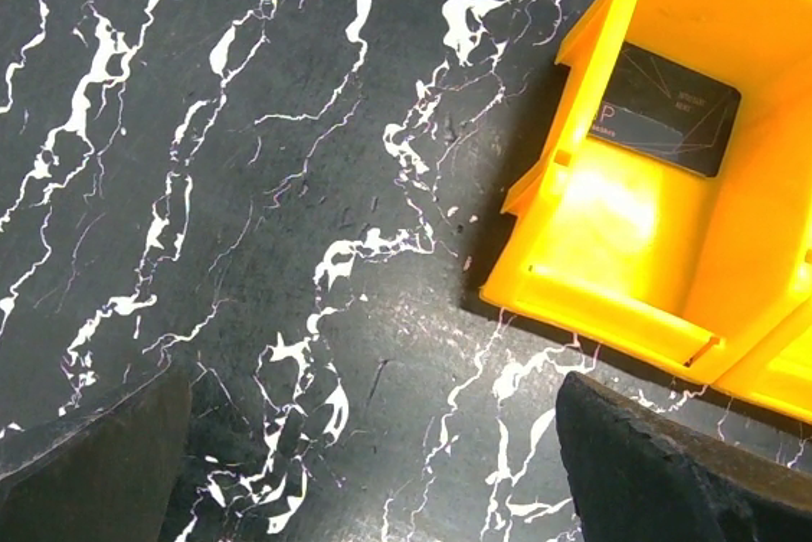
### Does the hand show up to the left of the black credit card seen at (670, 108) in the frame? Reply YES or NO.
YES.

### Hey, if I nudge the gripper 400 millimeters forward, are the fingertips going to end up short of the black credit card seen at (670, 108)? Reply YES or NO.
NO.

